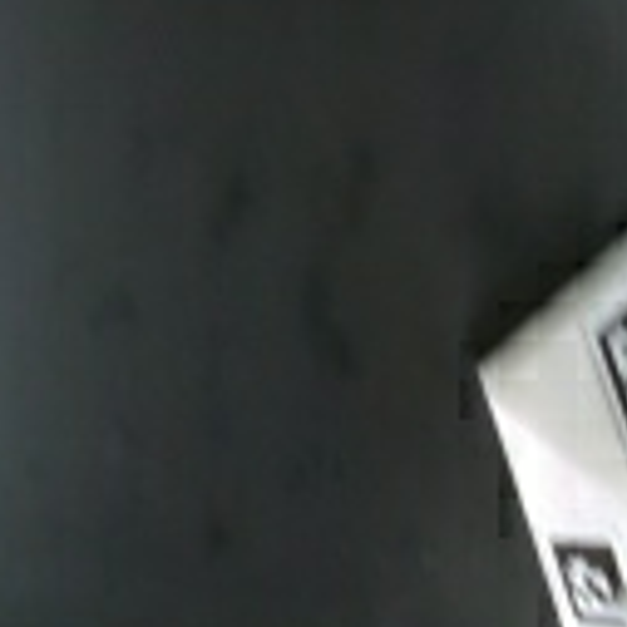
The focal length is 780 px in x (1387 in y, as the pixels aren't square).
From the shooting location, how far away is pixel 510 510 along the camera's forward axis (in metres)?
0.266

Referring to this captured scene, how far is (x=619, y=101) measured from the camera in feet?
0.773

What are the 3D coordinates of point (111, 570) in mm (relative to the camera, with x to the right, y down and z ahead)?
(-69, 49, 265)

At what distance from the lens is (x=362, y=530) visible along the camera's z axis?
0.265m

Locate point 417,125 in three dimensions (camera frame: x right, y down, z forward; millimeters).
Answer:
(31, -32, 235)

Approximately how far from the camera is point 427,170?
23.8cm

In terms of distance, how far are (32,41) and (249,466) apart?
10.2cm

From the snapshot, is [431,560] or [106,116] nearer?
[106,116]

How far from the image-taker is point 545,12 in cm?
22.9

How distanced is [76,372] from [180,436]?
35 millimetres

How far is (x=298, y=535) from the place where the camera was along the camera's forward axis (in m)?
0.265

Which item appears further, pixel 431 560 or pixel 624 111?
pixel 431 560

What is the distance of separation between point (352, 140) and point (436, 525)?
3.18 inches

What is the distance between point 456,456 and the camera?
0.260 meters

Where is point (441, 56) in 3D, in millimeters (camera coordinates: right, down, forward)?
(38, -43, 230)

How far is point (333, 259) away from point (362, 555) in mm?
61

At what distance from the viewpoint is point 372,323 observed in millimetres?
249

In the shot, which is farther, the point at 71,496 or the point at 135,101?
the point at 71,496

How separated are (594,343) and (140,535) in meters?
0.148

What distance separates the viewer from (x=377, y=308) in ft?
0.812

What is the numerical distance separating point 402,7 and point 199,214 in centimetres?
7.1
